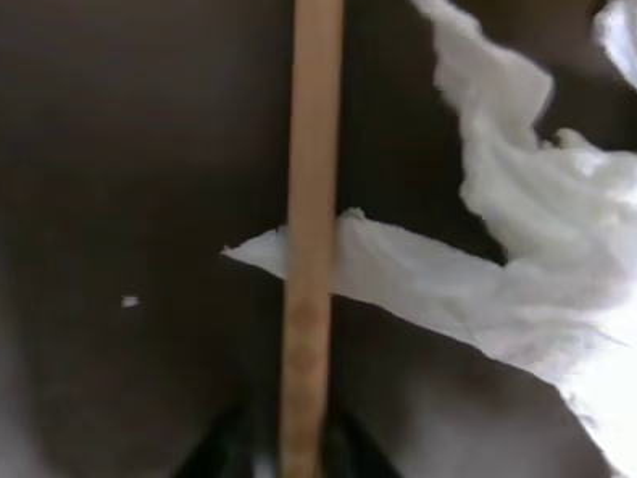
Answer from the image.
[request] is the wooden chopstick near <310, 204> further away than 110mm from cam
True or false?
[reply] False
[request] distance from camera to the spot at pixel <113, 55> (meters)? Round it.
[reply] Around 0.08m
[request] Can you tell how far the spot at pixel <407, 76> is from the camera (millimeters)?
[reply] Around 87mm
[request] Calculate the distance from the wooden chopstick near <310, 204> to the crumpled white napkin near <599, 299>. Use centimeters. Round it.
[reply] Around 5cm
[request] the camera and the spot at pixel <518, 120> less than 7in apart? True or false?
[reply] True
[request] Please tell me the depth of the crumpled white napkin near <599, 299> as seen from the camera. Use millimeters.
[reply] Around 82mm
